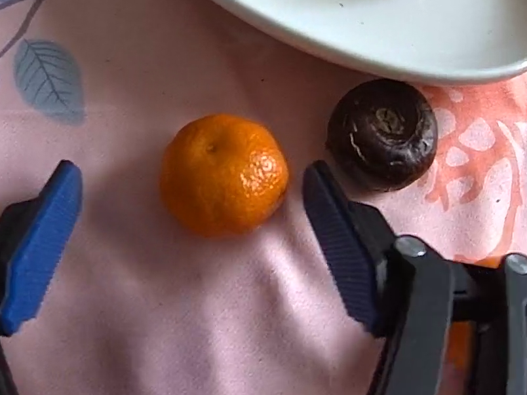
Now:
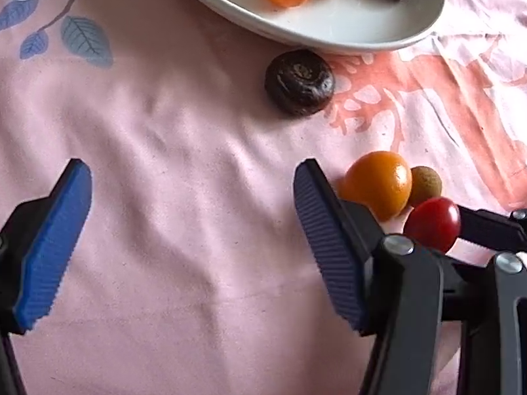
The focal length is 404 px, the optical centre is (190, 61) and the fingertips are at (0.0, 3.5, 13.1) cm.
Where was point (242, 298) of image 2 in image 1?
out of view
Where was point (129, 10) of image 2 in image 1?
[112, 23]
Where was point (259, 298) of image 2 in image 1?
out of view
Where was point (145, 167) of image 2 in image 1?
[131, 296]
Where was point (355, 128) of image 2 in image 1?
[461, 197]
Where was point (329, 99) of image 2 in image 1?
[429, 164]
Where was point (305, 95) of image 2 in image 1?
[394, 167]
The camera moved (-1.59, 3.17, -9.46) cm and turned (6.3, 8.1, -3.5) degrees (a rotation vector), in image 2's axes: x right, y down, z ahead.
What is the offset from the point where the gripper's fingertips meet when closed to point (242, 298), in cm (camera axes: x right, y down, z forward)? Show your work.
Match in image 1: out of view, so can't triangulate
Depth by eye ≈ 15.7 cm
Right of the camera ≈ 2.3 cm
Down from the camera ≈ 10.6 cm
Offset = (right, down, depth) - fingertips = (2.3, 10.6, 15.7) - (0.0, 3.5, 13.1) = (2.3, 7.1, 2.6) cm
Between the fingers? no
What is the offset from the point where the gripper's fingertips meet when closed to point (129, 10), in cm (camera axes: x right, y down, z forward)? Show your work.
Match in image 1: (112, 23)
Lens distortion: small
Without the rotation = (112, 23) rotated by (-6.3, -8.1, 3.5) degrees = (52, 60)
Parallax in x = 52 - 129 = -77 px
Pixels from centre = 52 - 190 = -138 px
Depth = (focal length * move right - pixels from centre * move ahead) / parallax = (404 * (-1.59) - (-138) * (-9.46)) / (-77) = (-642.36 - 1305.48) / (-77) = -1947.84 / (-77) = 25.3 cm
Right of the camera = (x - centre x) * depth / focal length = (129 - 190) * 25.3 / 404 = -3.8 cm
Down from the camera = (y - centre y) * depth / focal length = (10 - 61) * 25.3 / 404 = -3.2 cm
Offset = (right, down, depth) - fingertips = (-3.8, -3.2, 25.3) - (0.0, 3.5, 13.1) = (-3.8, -6.7, 12.2) cm
Between the fingers? no
